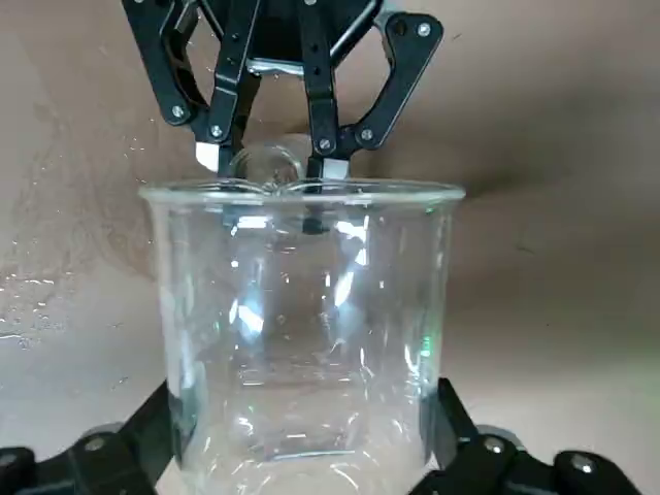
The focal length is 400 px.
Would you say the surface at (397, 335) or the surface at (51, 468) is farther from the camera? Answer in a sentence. Looking at the surface at (397, 335) and the surface at (51, 468), the one further back is the surface at (397, 335).
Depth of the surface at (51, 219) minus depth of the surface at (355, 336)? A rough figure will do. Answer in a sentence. The surface at (51, 219) is farther from the camera than the surface at (355, 336) by 9 cm.
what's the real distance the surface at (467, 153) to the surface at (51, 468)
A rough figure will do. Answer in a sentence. The distance from the surface at (467, 153) to the surface at (51, 468) is 36 cm.
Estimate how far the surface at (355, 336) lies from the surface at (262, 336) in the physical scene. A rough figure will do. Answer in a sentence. The estimated distance from the surface at (355, 336) to the surface at (262, 336) is 5 cm.
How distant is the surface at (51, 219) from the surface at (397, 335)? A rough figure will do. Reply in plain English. Straight-line distance, the surface at (397, 335) to the surface at (51, 219): 29 cm.
